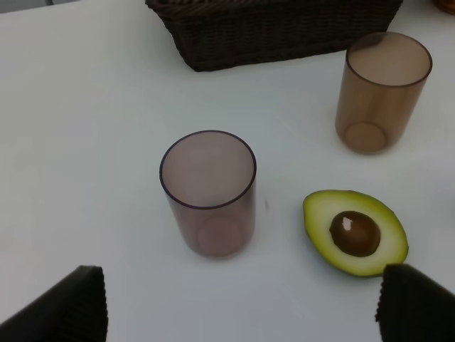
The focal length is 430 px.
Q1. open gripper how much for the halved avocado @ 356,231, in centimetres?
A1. 8 cm.

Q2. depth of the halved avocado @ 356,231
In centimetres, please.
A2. 34 cm.

